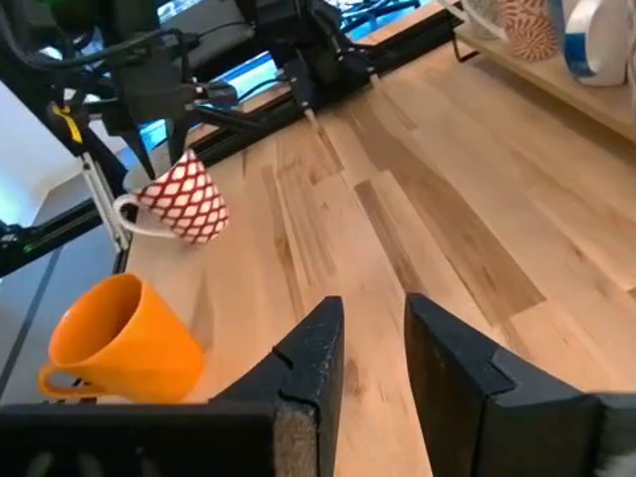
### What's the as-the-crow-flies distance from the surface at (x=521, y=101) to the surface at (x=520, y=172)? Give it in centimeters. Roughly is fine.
12

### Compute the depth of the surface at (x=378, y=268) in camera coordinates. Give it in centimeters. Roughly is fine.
38

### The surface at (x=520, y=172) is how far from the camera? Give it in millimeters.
390

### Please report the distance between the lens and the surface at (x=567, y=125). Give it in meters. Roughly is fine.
0.40

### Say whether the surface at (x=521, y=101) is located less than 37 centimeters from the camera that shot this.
No.

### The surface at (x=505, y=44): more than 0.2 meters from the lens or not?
Yes.

